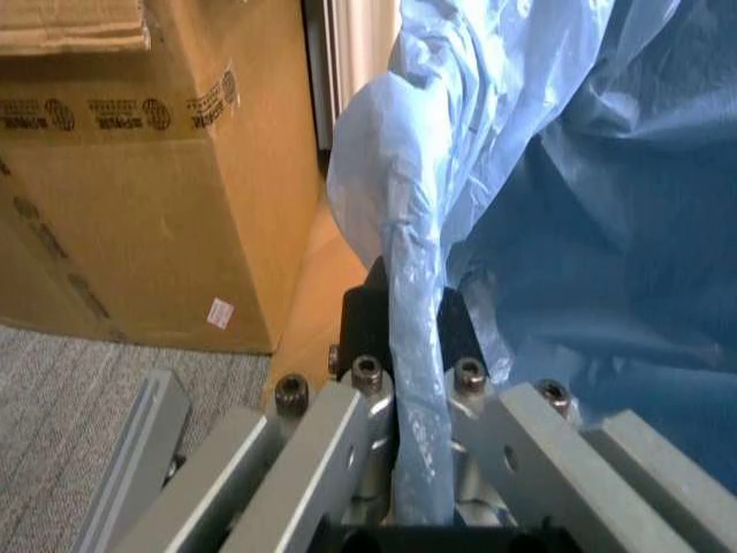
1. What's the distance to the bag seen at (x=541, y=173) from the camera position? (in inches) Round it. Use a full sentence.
In this image, the depth of the bag seen at (x=541, y=173) is roughly 8in.
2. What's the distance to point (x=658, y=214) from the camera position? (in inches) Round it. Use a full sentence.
In this image, the depth of point (x=658, y=214) is roughly 8in.
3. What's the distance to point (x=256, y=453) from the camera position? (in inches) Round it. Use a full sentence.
In this image, the depth of point (x=256, y=453) is roughly 3in.
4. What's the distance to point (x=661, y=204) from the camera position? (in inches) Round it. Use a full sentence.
In this image, the depth of point (x=661, y=204) is roughly 7in.
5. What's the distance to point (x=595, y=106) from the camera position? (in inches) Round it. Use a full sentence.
In this image, the depth of point (x=595, y=106) is roughly 7in.
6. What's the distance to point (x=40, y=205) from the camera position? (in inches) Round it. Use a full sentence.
In this image, the depth of point (x=40, y=205) is roughly 18in.
